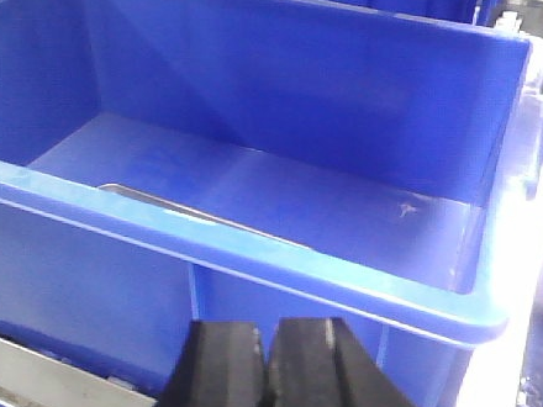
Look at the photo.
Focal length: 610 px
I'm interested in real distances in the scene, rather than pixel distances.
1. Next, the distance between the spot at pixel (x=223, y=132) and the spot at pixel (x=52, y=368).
31.4 cm.
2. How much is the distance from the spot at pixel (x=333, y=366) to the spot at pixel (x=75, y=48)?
61.8 cm.
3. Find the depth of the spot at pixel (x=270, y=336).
33.0 cm.
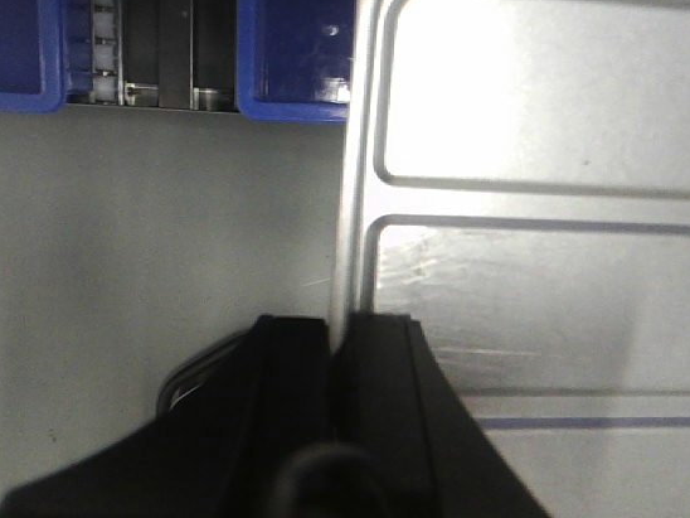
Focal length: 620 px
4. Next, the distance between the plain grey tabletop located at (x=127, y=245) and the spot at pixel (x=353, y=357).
86.5 cm.
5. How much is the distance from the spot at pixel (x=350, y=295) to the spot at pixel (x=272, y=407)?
4.1 cm.
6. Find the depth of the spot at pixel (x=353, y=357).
10.5 cm.
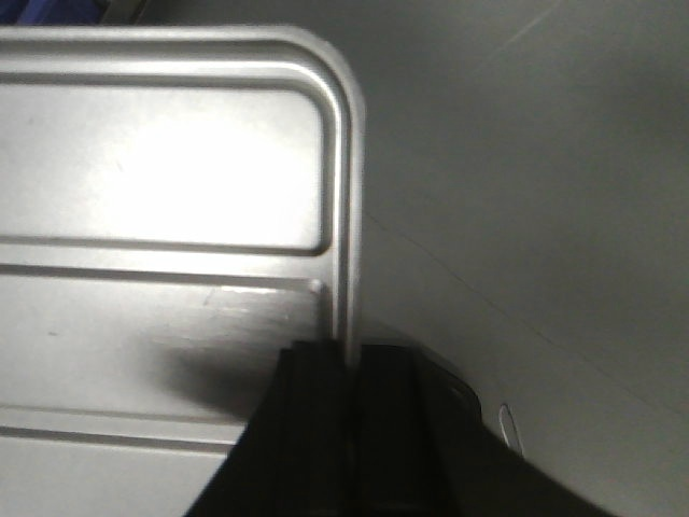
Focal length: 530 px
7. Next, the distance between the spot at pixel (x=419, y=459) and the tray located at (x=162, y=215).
7.2 cm.
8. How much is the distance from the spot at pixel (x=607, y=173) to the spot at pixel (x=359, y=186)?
93.6 cm.
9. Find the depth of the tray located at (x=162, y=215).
11.5 cm.
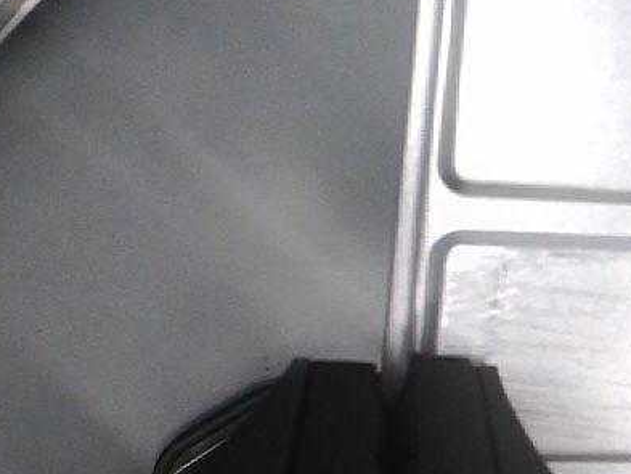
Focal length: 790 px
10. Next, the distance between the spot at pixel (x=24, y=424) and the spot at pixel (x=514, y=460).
96.8 cm.
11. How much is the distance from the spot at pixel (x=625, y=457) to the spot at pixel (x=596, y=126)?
6.1 cm.
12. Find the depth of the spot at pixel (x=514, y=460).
9.0 cm.
